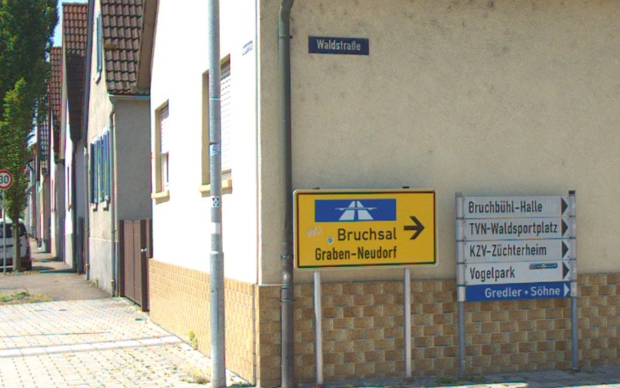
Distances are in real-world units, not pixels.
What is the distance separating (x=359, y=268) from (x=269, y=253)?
84 centimetres

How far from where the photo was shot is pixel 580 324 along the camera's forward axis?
10.8 metres

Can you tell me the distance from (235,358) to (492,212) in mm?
3031

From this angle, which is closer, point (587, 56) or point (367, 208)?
point (367, 208)

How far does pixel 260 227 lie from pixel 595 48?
3.91 meters

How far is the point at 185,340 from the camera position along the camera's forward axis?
14249 mm

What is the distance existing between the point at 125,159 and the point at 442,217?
14025 mm

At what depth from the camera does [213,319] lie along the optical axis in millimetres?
12440

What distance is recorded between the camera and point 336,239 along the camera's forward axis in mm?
10085

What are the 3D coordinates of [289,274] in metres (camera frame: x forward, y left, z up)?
(10.05, 0.18, -0.70)

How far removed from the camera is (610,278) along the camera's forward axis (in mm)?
11045

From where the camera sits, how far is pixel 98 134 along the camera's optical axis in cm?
2757

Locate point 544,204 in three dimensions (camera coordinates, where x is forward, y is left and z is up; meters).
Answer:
(10.82, -2.34, -0.10)

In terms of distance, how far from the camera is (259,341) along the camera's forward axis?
10121mm

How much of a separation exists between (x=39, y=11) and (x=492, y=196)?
1079 inches

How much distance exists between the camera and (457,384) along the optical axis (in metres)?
10.2

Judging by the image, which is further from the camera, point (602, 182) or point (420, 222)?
point (602, 182)

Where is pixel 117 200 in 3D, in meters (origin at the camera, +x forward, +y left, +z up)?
(23.40, 4.07, -0.14)

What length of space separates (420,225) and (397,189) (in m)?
0.39

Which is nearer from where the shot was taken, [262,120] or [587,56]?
[262,120]

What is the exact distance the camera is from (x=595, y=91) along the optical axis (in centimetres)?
1115
